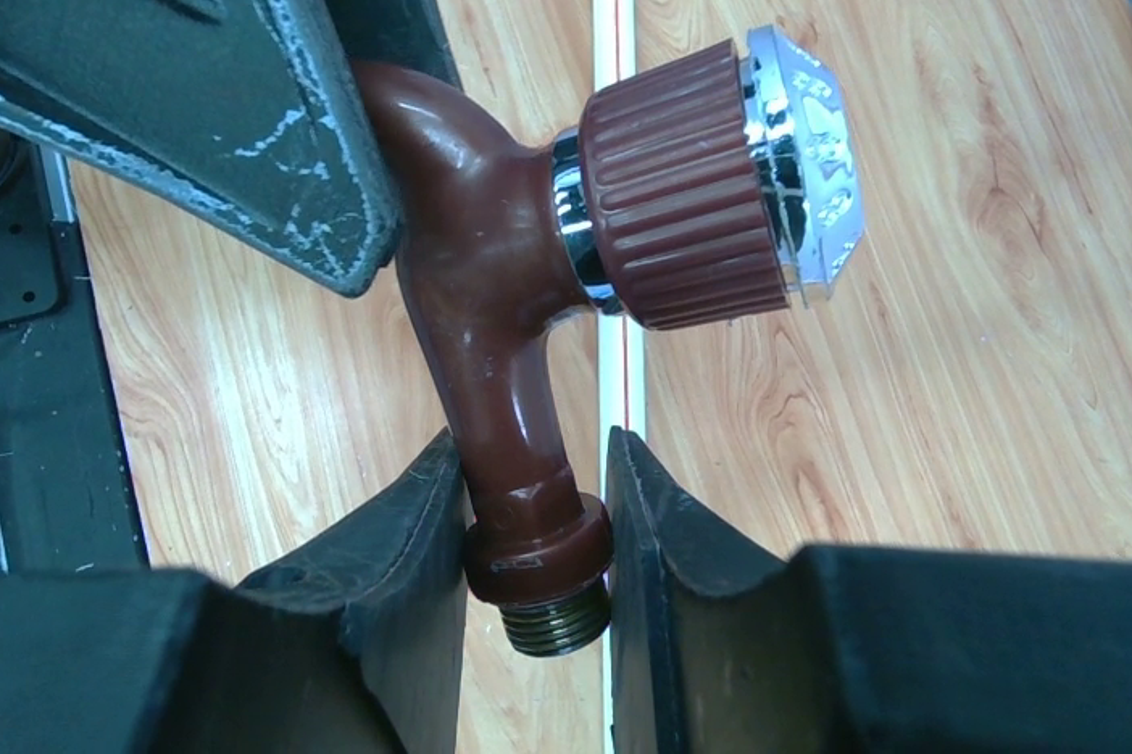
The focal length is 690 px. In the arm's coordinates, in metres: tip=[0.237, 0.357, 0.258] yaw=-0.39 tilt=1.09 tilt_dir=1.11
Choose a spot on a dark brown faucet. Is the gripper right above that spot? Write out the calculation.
Dark brown faucet: at (487, 326)
Going straight down, the gripper lands at: (510, 447)
Gap right in the picture ≈ -0.008 m
Gap up in the picture ≈ 0.013 m
Picture right, in the arm's axes = (cos(yaw), sin(yaw)) = (cos(-0.39), sin(-0.39)) = (0.925, -0.380)
Picture up, in the arm's axes = (-sin(yaw), cos(yaw)) = (0.380, 0.925)
Move = gap right · picture right + gap up · picture up = -0.008 · (0.925, -0.380) + 0.013 · (0.380, 0.925) = (-0.002, 0.015) m
New position = tip + move = (0.237, 0.357) + (-0.002, 0.015) = (0.235, 0.372) m
Length of the move = √((-0.002)² + 0.015²) = 0.015 m
Lined up (within 0.02 m)? 0.015 < 0.02, so yes
